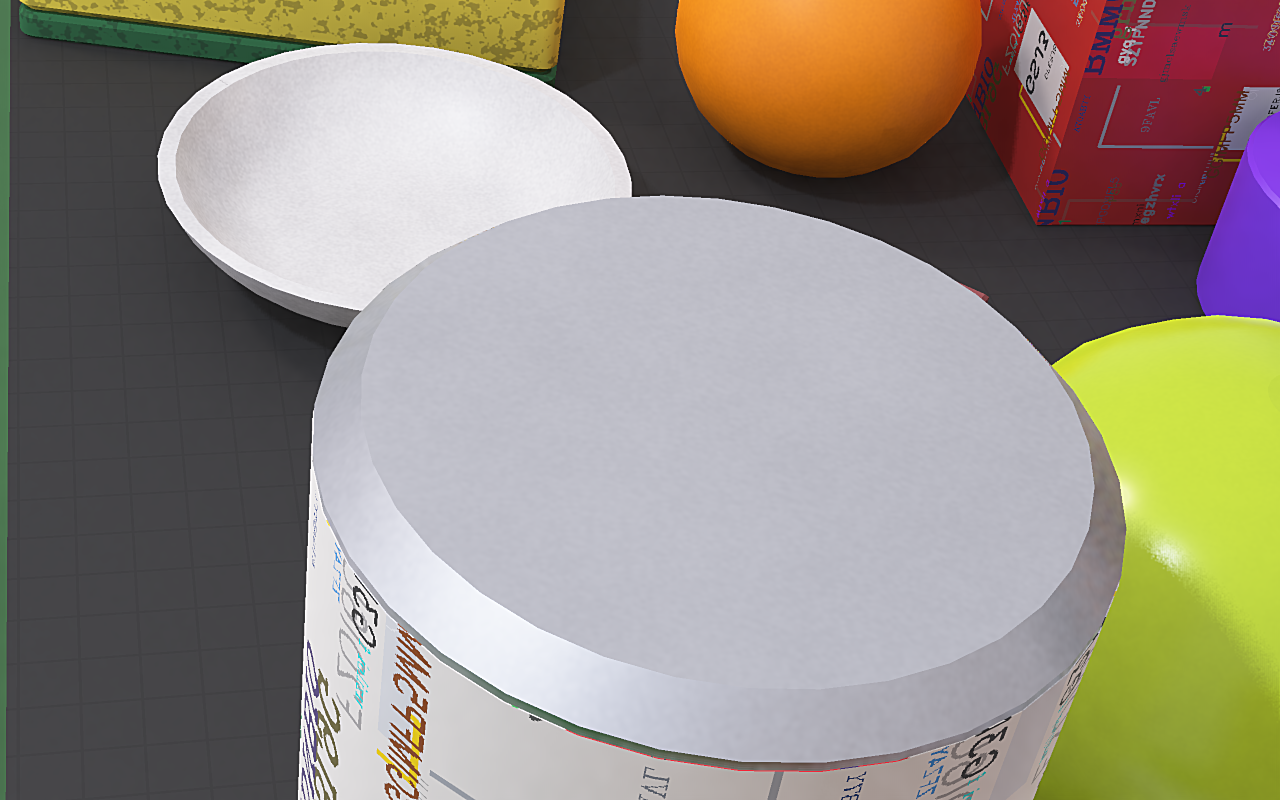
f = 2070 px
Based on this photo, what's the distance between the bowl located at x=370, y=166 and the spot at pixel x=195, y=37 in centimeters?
5.3
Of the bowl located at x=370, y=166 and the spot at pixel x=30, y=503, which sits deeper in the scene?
bowl located at x=370, y=166
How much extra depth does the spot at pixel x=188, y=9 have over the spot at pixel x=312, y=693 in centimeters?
21.9
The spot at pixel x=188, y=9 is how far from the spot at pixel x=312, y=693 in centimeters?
25.0
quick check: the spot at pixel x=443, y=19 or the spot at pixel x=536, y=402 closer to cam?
spot at pixel x=536, y=402
